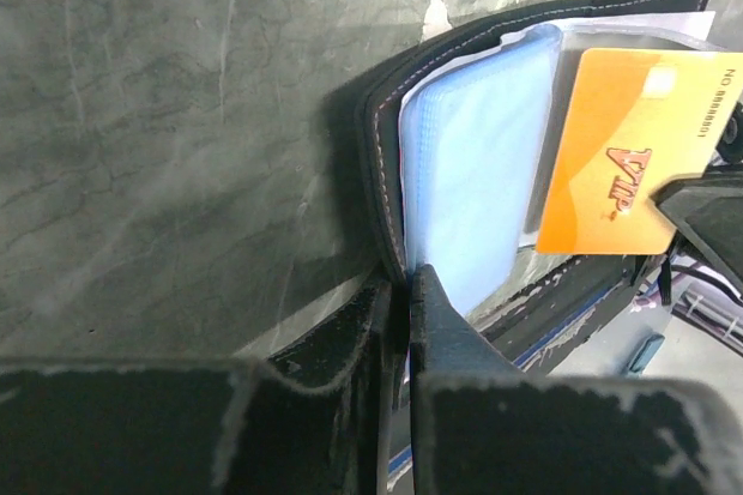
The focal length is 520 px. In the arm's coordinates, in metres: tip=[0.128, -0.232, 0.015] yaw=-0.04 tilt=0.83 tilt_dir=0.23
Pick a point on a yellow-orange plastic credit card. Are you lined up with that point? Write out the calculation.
Yellow-orange plastic credit card: at (653, 96)
Spot straight below the gripper: (381, 252)
Gap right in the image ≈ 0.079 m
Gap up in the image ≈ 0.036 m
Image right, in the arm's axes = (cos(yaw), sin(yaw)) = (cos(-0.04), sin(-0.04)) = (0.999, -0.040)
Image up, in the arm's axes = (-sin(yaw), cos(yaw)) = (0.040, 0.999)
Move = gap right × image right + gap up × image up = 0.079 × (0.999, -0.040) + 0.036 × (0.040, 0.999) = (0.080, 0.033) m
Goal = tip + move = (0.128, -0.232) + (0.080, 0.033) = (0.208, -0.199) m
Length of the move = √(0.080² + 0.033²) = 0.087 m
Lined up (within 0.02 m)? 0.087 ≥ 0.02, so no
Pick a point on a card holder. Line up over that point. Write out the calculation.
Card holder: at (473, 36)
Spot straight below the gripper: (381, 252)
Gap right in the image ≈ 0.028 m
Gap up in the image ≈ 0.060 m
Image right, in the arm's axes = (cos(yaw), sin(yaw)) = (cos(-0.04), sin(-0.04)) = (0.999, -0.040)
Image up, in the arm's axes = (-sin(yaw), cos(yaw)) = (0.040, 0.999)
Move = gap right × image right + gap up × image up = 0.028 × (0.999, -0.040) + 0.060 × (0.040, 0.999) = (0.030, 0.059) m
Goal = tip + move = (0.128, -0.232) + (0.030, 0.059) = (0.158, -0.173) m
Length of the move = √(0.030² + 0.059²) = 0.066 m
Lined up before the move (within 0.02 m)? 0.066 ≥ 0.02, so no
